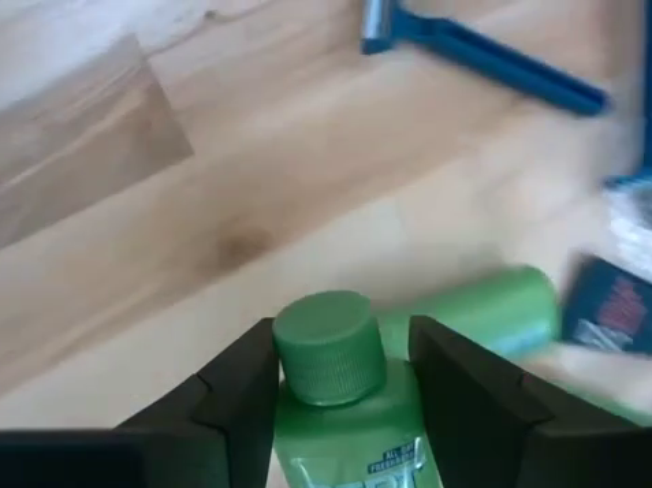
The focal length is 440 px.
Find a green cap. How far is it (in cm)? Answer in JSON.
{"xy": [327, 335], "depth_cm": 8.8}
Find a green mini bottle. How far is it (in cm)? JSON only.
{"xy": [351, 444], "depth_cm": 8.8}
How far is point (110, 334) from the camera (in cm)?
16.4
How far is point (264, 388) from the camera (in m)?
0.080
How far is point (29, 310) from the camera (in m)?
0.154
